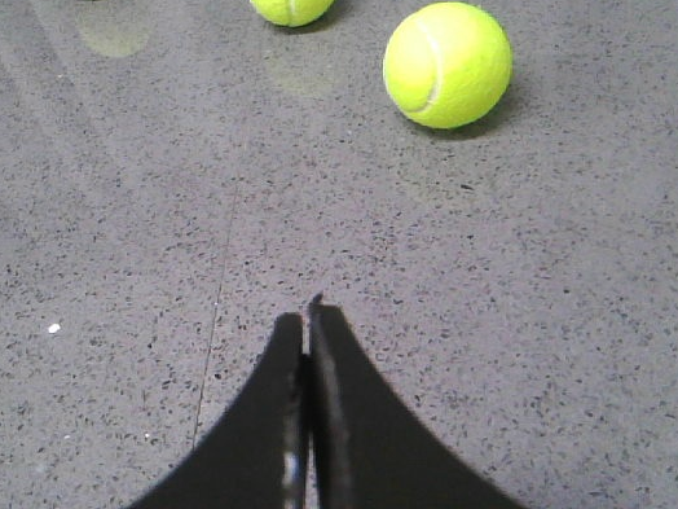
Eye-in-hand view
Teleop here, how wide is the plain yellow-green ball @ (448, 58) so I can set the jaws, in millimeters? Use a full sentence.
The plain yellow-green ball @ (448, 58) measures 66 mm across.
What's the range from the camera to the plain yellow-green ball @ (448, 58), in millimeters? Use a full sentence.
The z-distance from the camera to the plain yellow-green ball @ (448, 58) is 319 mm.
